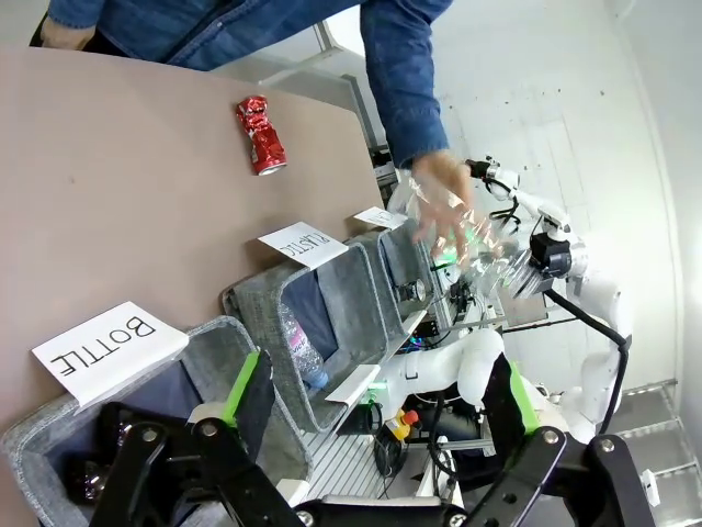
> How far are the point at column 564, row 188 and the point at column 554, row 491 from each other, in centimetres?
~351.8 centimeters
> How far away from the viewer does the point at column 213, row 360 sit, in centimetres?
~45.2 centimeters
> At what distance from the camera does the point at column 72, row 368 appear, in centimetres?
~27.3 centimeters
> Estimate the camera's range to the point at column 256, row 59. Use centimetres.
~212.1 centimeters
